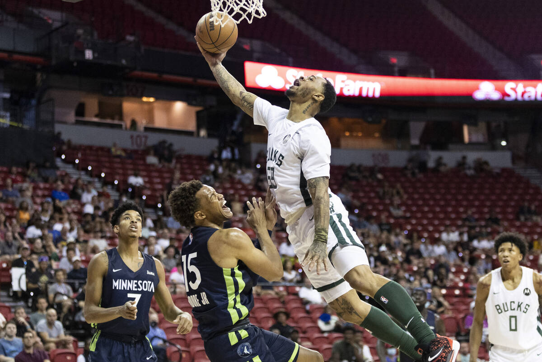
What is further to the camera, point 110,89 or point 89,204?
point 110,89

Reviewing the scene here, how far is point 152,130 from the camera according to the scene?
23266 millimetres

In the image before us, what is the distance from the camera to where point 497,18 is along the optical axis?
26.7m

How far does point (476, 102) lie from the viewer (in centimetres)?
2355

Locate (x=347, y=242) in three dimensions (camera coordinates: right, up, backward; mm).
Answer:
(497, -403, -4289)

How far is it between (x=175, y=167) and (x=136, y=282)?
14.6 meters

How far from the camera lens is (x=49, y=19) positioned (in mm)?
18953

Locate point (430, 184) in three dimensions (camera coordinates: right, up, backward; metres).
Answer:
(5.58, -0.12, -22.95)

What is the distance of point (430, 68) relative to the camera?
2356cm

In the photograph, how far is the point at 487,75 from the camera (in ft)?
77.5

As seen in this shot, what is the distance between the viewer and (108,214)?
13469 millimetres

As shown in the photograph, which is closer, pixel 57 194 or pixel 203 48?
pixel 203 48

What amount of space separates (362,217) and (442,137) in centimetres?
975

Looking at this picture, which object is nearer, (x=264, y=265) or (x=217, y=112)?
(x=264, y=265)

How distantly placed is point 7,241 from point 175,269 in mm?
2868

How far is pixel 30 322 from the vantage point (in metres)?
8.69

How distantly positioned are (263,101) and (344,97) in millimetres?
18808

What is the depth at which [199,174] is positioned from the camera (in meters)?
19.3

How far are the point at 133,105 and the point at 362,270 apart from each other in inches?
830

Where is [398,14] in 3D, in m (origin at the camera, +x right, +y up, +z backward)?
(5.08, 6.63, -26.22)

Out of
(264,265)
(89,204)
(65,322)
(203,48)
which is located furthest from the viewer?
(89,204)

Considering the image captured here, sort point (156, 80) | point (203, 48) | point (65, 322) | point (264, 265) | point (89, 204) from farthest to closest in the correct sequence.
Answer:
point (156, 80) > point (89, 204) > point (65, 322) > point (203, 48) > point (264, 265)

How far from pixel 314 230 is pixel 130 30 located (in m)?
18.5
